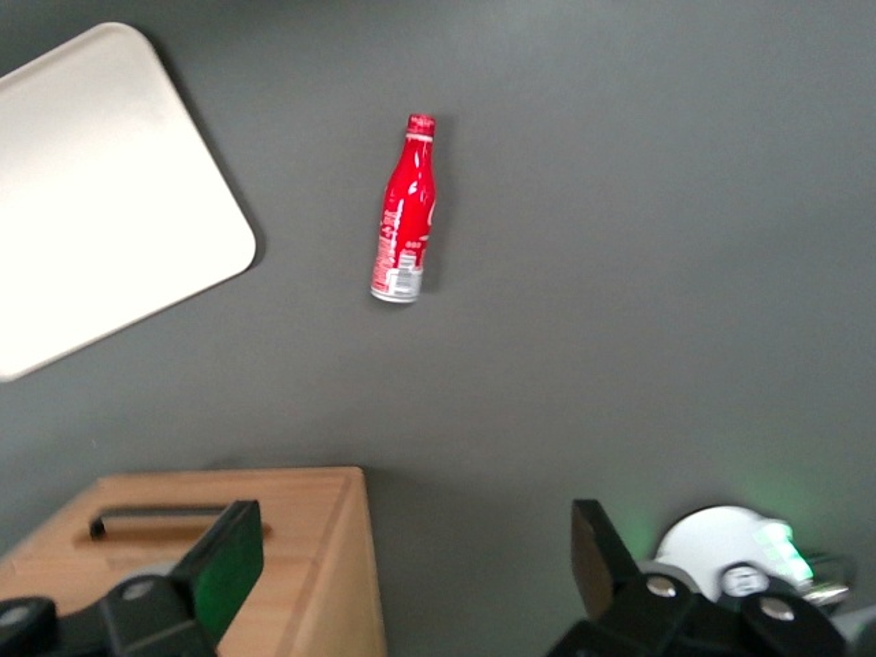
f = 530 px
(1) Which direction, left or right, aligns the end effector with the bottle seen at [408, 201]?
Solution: Left
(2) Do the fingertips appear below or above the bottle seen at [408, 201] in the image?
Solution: Below
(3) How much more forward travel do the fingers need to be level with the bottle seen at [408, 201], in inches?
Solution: 14.9 inches
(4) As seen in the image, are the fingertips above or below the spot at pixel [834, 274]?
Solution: Below
